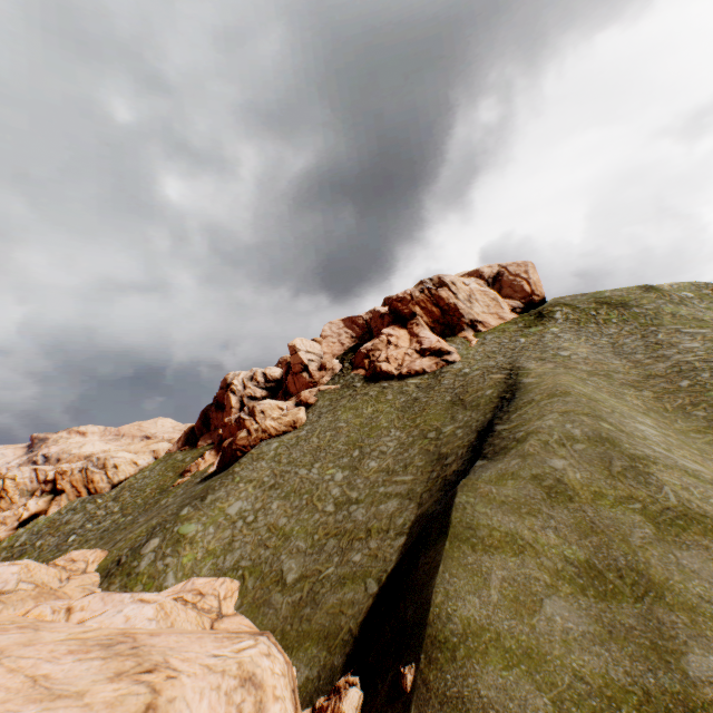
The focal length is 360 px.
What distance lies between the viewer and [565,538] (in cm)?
1196

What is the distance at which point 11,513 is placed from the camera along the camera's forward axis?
174ft

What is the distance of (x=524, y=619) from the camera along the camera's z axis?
32.2ft

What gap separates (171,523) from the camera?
29.0m

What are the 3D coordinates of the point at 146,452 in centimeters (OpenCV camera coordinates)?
(-3866, 1774, 6562)

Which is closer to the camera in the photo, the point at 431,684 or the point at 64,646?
the point at 431,684

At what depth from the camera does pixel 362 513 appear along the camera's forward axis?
78.9 feet

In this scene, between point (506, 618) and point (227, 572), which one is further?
point (227, 572)

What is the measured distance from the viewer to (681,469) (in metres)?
14.5

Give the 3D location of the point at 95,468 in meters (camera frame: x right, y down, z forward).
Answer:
(-42.59, 18.25, 58.12)

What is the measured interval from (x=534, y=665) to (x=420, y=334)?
4403 centimetres

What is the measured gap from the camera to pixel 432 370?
149 ft

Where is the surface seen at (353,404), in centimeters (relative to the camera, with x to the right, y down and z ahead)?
(-33, 579, 4256)

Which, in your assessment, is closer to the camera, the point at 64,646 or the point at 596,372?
the point at 64,646

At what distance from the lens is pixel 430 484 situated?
23281 millimetres

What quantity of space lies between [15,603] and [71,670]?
14.5 meters

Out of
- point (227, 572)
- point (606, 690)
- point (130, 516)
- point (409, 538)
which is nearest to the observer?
point (606, 690)

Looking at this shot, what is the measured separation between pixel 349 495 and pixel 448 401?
1445 centimetres

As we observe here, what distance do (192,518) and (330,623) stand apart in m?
17.7

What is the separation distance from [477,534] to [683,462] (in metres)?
10.5

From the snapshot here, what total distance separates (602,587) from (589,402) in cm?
1288

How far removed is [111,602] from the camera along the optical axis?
17.2m

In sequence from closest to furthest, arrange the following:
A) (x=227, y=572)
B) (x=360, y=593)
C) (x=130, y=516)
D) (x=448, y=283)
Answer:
(x=360, y=593) < (x=227, y=572) < (x=130, y=516) < (x=448, y=283)
